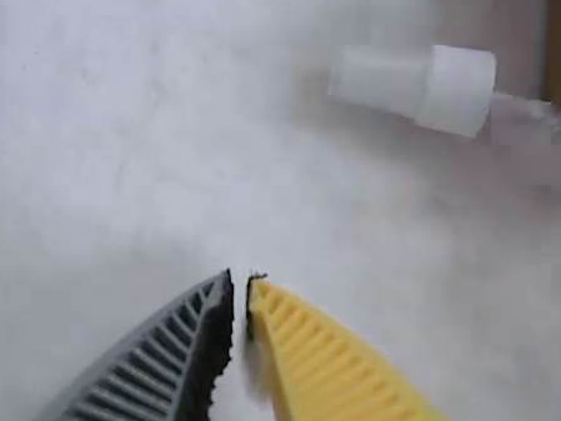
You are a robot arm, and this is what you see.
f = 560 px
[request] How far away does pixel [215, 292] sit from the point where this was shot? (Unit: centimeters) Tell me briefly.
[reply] Looking through the camera, pixel [215, 292] is about 11.8 cm away.
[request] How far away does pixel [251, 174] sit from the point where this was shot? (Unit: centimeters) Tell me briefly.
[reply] Looking through the camera, pixel [251, 174] is about 16.1 cm away.
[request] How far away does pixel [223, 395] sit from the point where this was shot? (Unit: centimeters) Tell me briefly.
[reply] Looking through the camera, pixel [223, 395] is about 14.6 cm away.
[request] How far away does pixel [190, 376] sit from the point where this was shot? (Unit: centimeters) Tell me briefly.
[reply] Looking through the camera, pixel [190, 376] is about 9.7 cm away.
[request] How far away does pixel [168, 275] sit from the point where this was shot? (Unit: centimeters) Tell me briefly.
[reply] Looking through the camera, pixel [168, 275] is about 15.4 cm away.
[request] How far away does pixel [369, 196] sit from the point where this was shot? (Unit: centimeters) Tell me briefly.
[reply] Looking through the camera, pixel [369, 196] is about 16.0 cm away.
